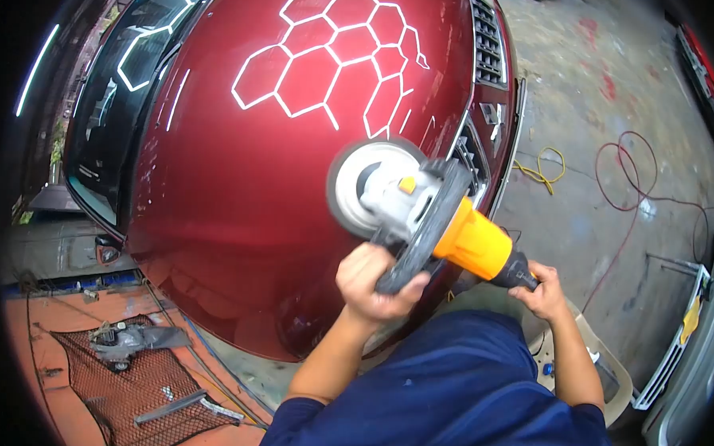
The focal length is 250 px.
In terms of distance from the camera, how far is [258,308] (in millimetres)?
774

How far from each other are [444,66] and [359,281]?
0.535 metres

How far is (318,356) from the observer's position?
1.103 feet

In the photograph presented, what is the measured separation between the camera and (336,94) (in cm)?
78.9

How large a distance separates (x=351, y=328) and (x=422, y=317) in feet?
1.040

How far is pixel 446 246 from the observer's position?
28.4 centimetres

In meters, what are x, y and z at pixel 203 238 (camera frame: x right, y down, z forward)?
(-0.718, 0.069, 0.985)

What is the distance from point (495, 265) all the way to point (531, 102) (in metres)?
1.425

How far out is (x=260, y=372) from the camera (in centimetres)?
128.3

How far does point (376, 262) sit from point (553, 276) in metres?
0.327

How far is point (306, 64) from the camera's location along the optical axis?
0.791 metres

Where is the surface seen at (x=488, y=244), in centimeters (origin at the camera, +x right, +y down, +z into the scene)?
(17.8, 2.9, 29.9)

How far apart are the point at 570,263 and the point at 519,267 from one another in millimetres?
1137

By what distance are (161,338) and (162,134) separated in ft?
4.563

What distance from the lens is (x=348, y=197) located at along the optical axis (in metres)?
0.374

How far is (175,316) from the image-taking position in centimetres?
152.4

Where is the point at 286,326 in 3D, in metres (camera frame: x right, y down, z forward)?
(-0.247, 0.352, 0.765)

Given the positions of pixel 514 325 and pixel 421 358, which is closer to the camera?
pixel 421 358

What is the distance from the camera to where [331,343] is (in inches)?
12.99

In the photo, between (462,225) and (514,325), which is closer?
(462,225)
